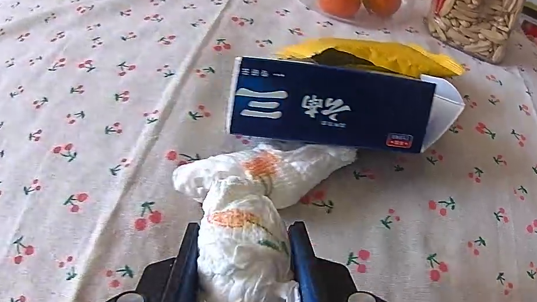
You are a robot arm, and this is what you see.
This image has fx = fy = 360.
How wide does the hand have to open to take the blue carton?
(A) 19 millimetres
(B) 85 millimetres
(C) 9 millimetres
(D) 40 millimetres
D
